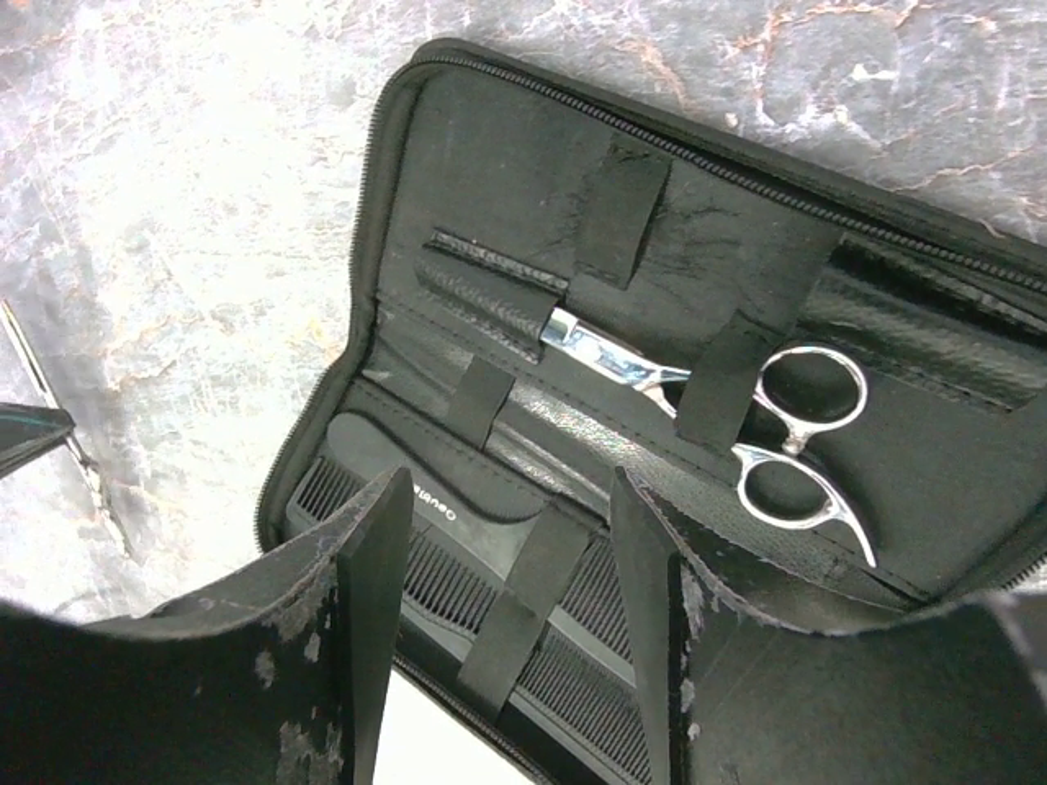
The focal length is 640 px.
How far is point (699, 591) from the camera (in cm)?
8.0
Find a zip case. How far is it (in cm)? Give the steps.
Pixel: (612, 295)
Opposite edges: (336, 363), (1034, 570)
Size in pixels = sqrt((1034 - 336)**2 + (570 - 363)**2) = 728 px
Physical size ~ 22.3 cm
Distance = focal length * physical size / size in pixels = 640 * 22.3 / 728 = 19.6 cm
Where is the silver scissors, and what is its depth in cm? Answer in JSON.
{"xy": [565, 331], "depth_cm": 19.8}
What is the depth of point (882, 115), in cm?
15.7
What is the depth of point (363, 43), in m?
0.22
